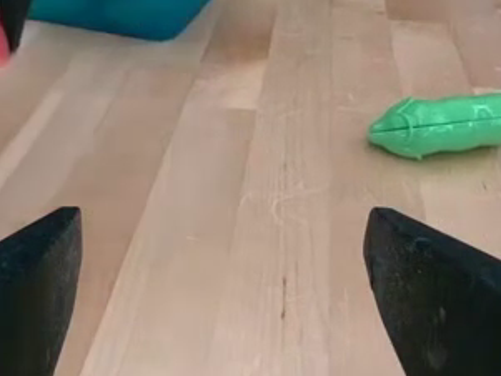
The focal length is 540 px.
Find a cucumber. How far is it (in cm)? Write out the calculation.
Pixel: (460, 123)
Edges: (443, 98), (446, 151)
Span in the image = √((446 - 443)² + (151 - 98)²) = 53 px
Real span ≈ 3.0 cm
Distance = focal length × real span / span in the image = 540 × 3.0 / 53 = 30.6 cm
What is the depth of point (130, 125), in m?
0.333
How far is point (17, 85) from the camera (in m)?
0.374
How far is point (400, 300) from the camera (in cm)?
9.2
